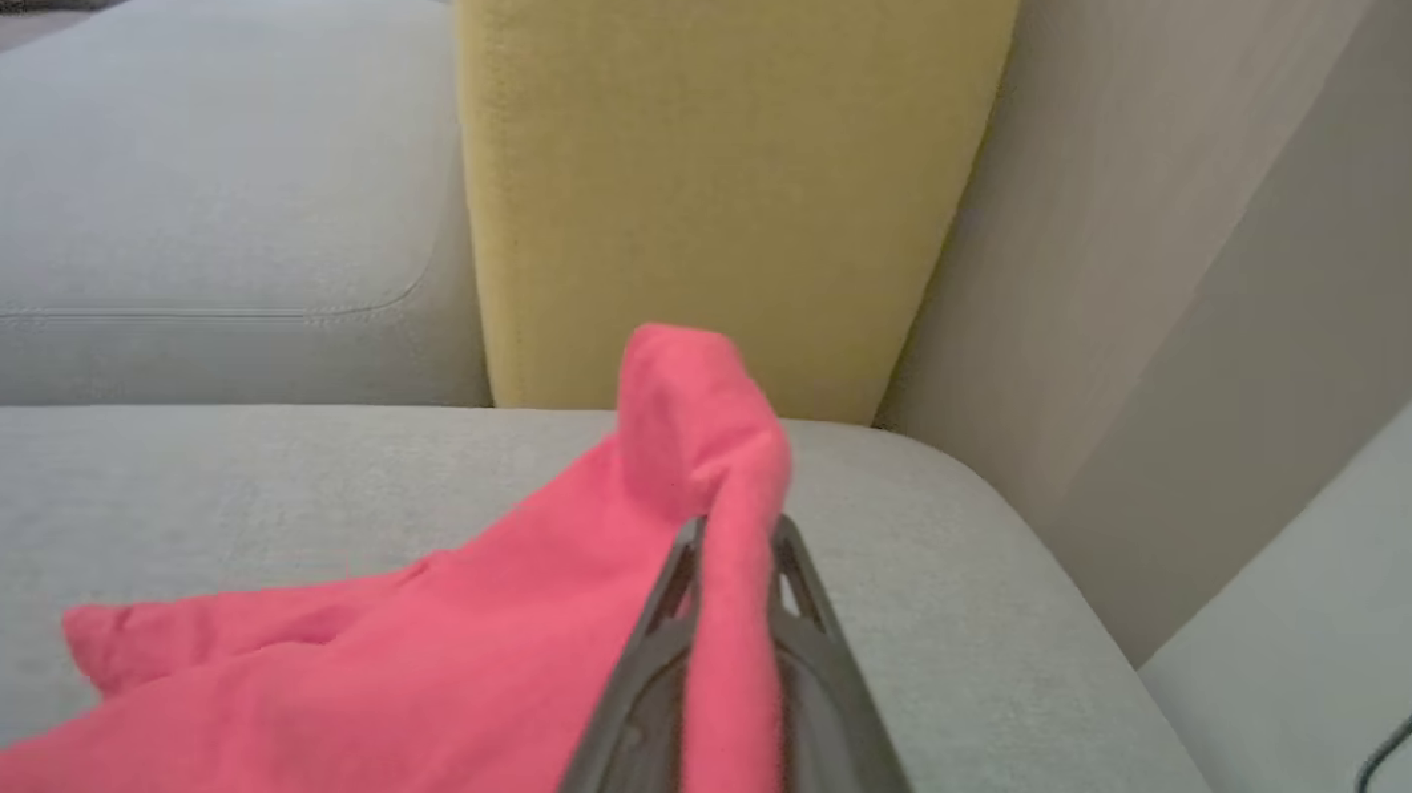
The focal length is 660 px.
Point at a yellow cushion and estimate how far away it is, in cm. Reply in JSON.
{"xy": [725, 101], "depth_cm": 33.5}
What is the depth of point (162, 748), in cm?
13.8
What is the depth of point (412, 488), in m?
0.275
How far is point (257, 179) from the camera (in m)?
0.491
